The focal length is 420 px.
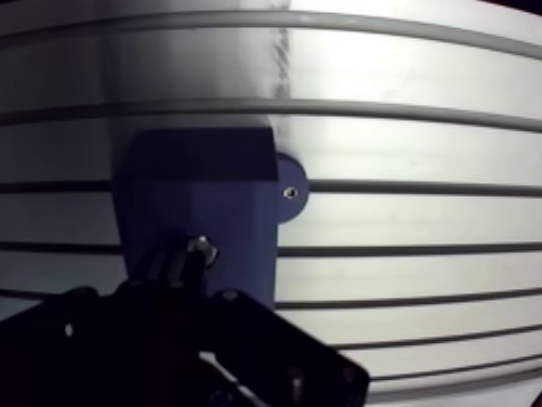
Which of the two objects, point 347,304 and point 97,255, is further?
point 347,304

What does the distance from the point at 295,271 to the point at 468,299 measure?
6.14 inches

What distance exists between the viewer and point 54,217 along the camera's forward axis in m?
0.259

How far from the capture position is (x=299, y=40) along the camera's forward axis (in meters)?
0.211

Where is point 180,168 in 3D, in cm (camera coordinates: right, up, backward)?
(-4.1, 1.6, -18.6)

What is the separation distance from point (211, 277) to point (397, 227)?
13.8 centimetres

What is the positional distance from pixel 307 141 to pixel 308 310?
0.444ft

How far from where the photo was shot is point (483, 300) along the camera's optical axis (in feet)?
1.032

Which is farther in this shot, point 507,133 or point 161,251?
point 507,133

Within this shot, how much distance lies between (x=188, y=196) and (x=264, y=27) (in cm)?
10.1

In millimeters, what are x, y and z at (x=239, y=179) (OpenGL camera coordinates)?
(-13, 10, -179)

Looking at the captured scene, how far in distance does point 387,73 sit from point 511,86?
0.087 meters

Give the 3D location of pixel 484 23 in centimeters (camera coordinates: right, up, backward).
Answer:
(12.7, 10.7, -20.5)

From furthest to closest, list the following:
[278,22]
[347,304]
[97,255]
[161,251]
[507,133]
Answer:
[347,304] > [97,255] > [507,133] > [278,22] > [161,251]

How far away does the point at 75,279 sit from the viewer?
0.944 feet

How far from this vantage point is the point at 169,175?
0.590 feet

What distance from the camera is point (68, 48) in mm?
205

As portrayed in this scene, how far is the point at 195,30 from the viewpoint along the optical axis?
206mm

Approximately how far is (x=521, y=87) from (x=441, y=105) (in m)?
0.061

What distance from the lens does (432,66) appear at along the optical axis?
21.9cm

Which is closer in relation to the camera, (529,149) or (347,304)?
(529,149)

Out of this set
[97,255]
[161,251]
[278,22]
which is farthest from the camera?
[97,255]

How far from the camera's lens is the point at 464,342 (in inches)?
13.38
